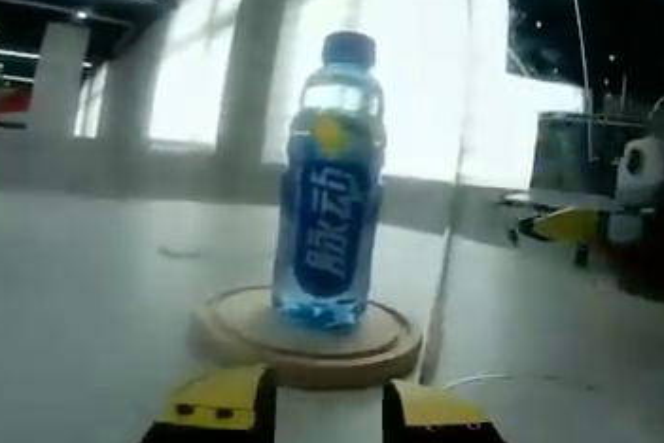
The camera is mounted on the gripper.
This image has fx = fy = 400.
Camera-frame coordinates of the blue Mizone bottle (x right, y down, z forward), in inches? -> [-0.4, 0.0, 10.2]
